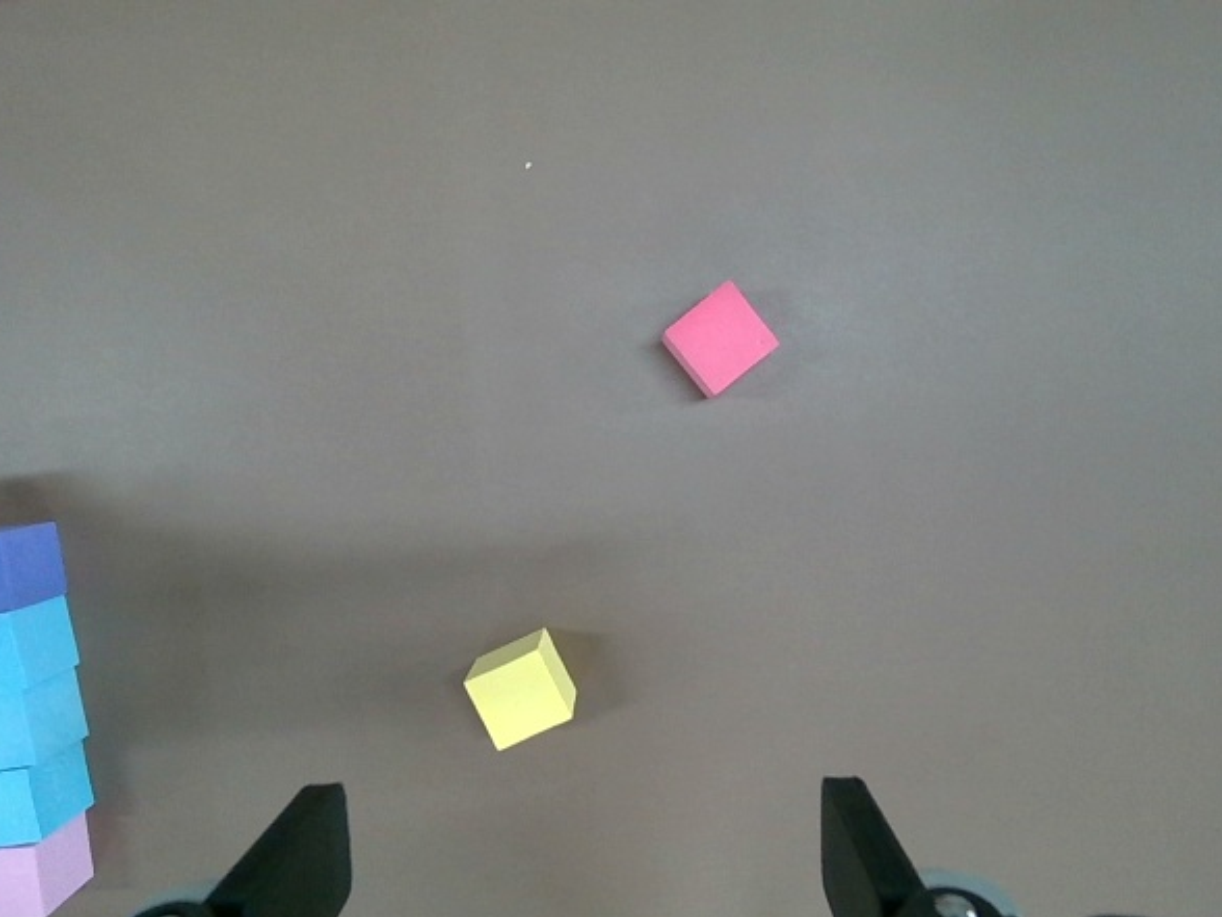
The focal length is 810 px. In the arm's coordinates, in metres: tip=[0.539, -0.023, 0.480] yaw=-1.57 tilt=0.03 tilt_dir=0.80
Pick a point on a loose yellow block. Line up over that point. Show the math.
Loose yellow block: at (522, 689)
Going straight down, the gripper lands at: (633, 520)
Error right in the image ≈ -0.083 m
Error up in the image ≈ -0.119 m
Image right, in the arm's axes = (cos(yaw), sin(yaw)) = (cos(-1.57), sin(-1.57)) = (0.001, -1.000)
Image up, in the arm's axes = (-sin(yaw), cos(yaw)) = (1.000, 0.001)
Move = error right × image right + error up × image up = -0.083 × (0.001, -1.000) + (-0.119) × (1.000, 0.001) = (-0.119, 0.083) m
Target = tip + move = (0.539, -0.023) + (-0.119, 0.083) = (0.420, 0.060) m
Length of the move = √((-0.119)² + 0.083²) = 0.145 m
Lined up before the move (within 0.02 m)? 0.145 ≥ 0.02, so no
